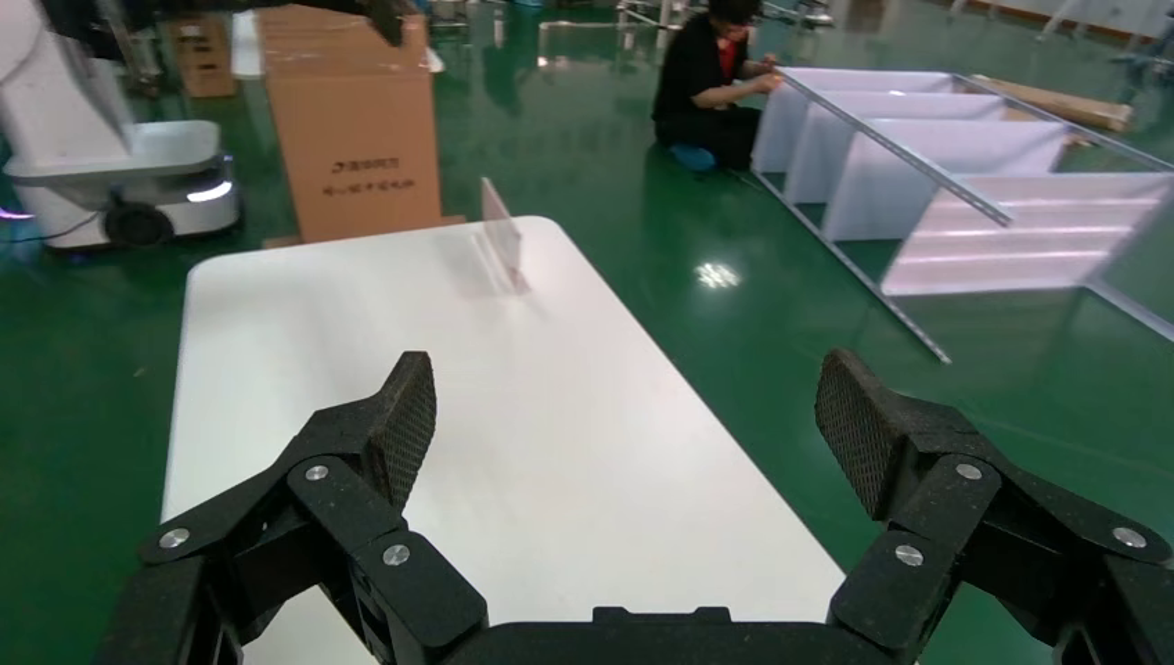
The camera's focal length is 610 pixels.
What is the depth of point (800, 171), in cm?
248.8
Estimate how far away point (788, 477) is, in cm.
145.0
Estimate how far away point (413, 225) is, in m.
1.796
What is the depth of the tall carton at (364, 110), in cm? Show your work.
Physical span ~ 39.3 cm
Opposite edges: (275, 123), (434, 100)
Span in the image = sqrt((434 - 275)**2 + (123 - 100)**2) = 161 px
Distance = focal length * physical span / span in the image = 610 * 39.3 / 161 = 148.9 cm
